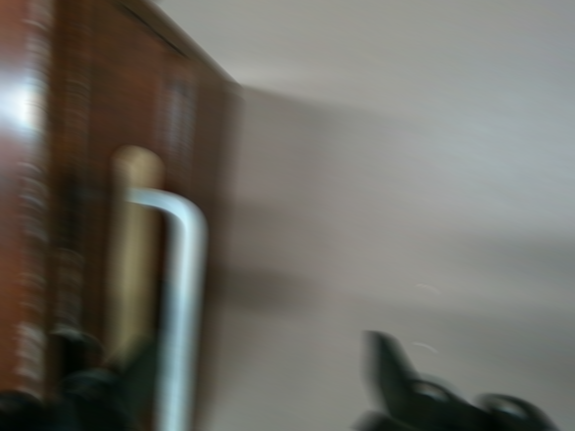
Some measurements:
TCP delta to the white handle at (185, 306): left 4.2 cm, then up 1.7 cm, then forward 1.2 cm
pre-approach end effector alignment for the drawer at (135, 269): left 6.9 cm, then up 3.5 cm
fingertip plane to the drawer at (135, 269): 1.7 cm
